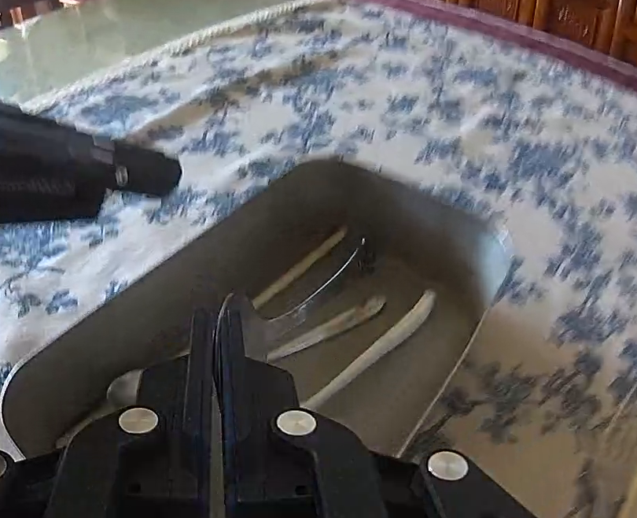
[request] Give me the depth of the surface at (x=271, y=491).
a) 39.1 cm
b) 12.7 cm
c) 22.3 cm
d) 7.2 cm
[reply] d
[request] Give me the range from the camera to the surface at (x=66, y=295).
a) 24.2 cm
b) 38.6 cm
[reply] a
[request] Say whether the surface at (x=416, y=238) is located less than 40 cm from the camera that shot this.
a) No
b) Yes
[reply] b
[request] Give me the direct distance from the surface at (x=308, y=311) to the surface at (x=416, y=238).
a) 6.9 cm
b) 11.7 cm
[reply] a
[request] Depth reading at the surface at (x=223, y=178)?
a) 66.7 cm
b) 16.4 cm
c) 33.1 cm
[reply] c
